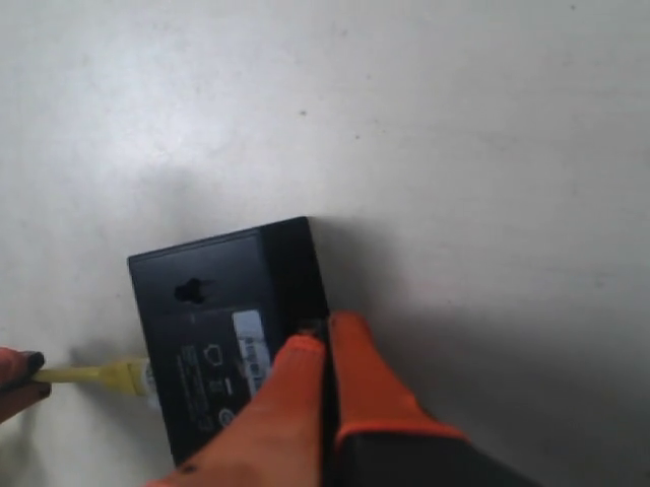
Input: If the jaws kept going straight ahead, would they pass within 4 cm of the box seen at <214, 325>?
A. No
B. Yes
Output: B. Yes
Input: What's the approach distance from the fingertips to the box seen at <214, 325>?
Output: 10 mm
